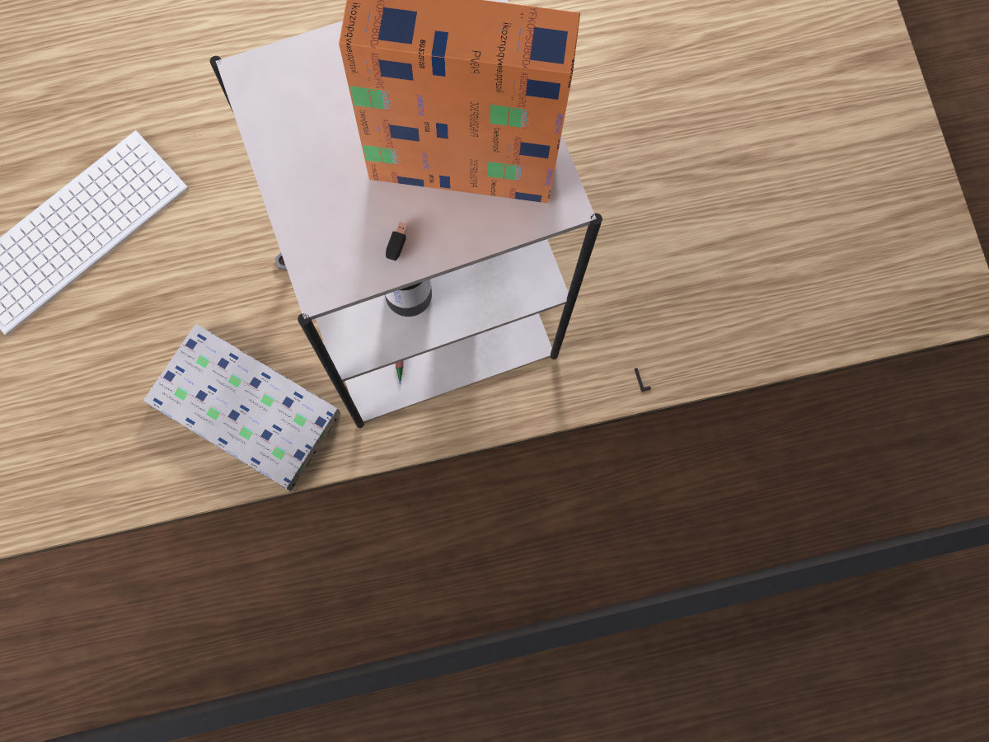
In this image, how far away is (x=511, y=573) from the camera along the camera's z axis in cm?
227.4

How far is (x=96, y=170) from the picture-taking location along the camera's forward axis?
1788 millimetres

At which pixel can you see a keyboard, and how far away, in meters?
[82,227], 1.767 meters

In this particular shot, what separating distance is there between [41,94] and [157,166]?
0.782 ft

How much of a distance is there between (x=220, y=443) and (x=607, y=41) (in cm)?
90.2

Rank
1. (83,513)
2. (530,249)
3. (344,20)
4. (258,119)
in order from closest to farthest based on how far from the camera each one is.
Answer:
(344,20), (258,119), (530,249), (83,513)

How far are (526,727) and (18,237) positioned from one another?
1.29m

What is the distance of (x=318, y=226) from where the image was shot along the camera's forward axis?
116.0 centimetres

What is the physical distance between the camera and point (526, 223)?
116.5cm

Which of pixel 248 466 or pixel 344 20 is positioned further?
pixel 248 466

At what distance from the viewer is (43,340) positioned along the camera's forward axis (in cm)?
174.3

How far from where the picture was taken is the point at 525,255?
1.47m

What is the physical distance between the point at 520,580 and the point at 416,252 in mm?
1246

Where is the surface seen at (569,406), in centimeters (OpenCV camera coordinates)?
(11.4, 5.4, 173.8)

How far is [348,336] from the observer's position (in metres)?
1.44

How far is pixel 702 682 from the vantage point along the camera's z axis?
2.23 m

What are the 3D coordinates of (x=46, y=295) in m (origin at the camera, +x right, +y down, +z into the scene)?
(-0.689, -0.116, 1.745)

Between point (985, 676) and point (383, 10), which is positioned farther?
point (985, 676)
